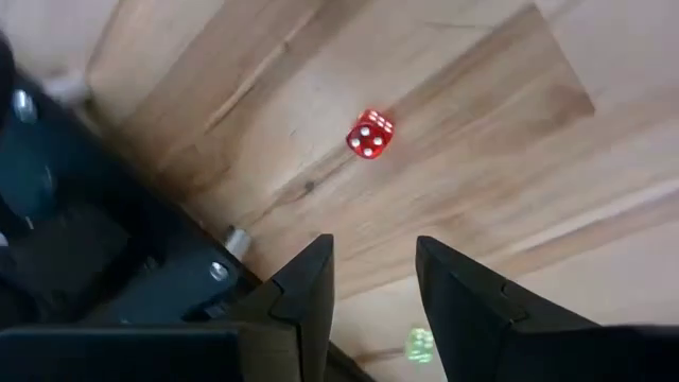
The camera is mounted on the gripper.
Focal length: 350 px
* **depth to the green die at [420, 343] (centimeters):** 21
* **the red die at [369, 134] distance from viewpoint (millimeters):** 131
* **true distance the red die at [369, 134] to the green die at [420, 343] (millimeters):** 144
